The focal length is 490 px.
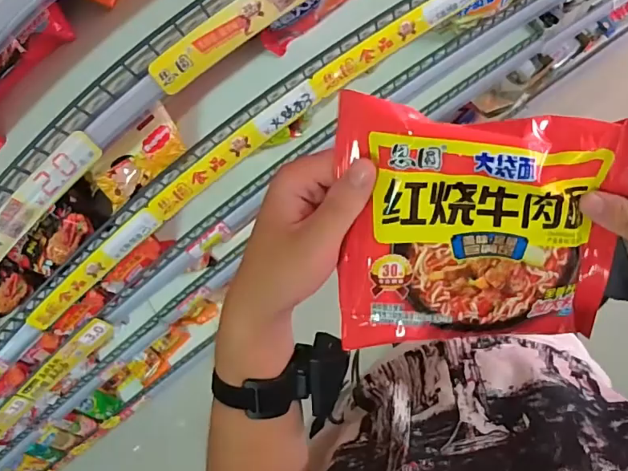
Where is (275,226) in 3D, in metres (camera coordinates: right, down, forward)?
(-0.024, -0.006, 0.310)

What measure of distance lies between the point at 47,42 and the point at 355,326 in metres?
0.45

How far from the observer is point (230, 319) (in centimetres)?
34.0

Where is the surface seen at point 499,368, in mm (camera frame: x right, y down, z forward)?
(157, 115, 392)

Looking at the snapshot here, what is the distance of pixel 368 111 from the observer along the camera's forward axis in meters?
0.28

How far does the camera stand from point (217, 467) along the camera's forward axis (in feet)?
1.22

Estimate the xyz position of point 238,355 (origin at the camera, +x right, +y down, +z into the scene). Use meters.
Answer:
(-0.055, 0.085, 0.342)

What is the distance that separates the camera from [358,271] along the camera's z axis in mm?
314

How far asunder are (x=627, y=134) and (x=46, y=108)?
1.839 feet

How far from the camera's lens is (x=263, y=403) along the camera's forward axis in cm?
35.3

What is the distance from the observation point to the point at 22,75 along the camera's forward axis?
469 millimetres

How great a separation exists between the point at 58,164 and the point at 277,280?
1.000ft

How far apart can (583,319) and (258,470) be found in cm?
27.9

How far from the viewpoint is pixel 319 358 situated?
0.36 meters

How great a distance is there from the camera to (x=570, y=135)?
0.26 metres

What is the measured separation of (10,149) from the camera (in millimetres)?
485
